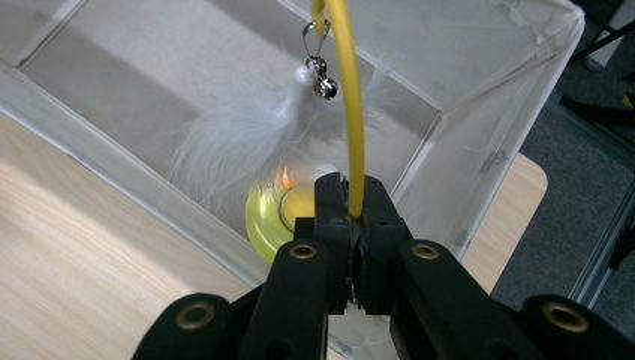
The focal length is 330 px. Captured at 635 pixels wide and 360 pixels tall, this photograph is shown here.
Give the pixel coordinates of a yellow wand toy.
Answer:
(349, 113)

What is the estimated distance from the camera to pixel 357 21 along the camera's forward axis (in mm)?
377

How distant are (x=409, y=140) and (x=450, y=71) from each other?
0.300ft

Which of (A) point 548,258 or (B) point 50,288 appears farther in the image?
(A) point 548,258

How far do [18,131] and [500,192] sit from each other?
0.58 meters

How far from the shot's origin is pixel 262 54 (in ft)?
1.33

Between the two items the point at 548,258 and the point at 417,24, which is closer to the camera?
the point at 417,24

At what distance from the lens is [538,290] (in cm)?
104.5

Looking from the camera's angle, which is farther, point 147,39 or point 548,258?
point 548,258

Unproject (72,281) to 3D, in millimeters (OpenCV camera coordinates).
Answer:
(-271, 113, 358)

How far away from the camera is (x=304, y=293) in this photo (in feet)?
0.20

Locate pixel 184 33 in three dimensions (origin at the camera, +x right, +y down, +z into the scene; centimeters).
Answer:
(-16.3, -18.0, 40.1)

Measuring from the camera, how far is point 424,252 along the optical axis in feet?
0.24

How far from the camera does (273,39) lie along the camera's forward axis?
408 millimetres

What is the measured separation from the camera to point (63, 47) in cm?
38.7

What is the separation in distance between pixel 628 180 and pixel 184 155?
143.5 cm

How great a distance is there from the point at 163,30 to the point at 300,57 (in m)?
0.17

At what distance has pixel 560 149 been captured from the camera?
3.651ft
